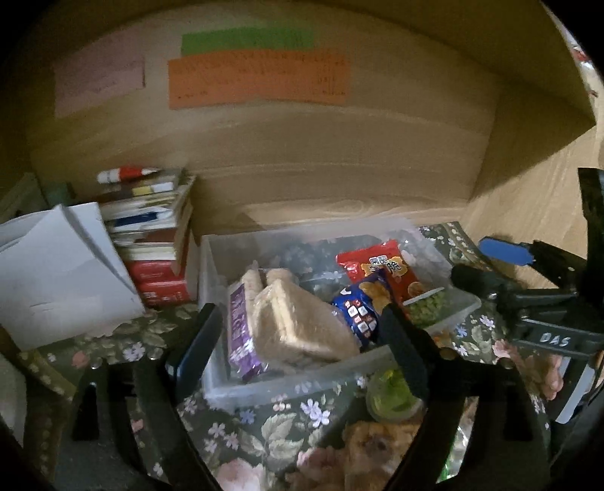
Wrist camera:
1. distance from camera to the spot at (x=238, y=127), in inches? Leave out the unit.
9.1
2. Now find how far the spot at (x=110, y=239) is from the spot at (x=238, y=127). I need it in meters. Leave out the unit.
0.178
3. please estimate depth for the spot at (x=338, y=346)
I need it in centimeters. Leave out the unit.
15.5
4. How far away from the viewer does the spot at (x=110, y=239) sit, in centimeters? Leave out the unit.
15.0
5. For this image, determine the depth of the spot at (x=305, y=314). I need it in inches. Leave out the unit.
6.1
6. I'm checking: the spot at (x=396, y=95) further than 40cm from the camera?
no
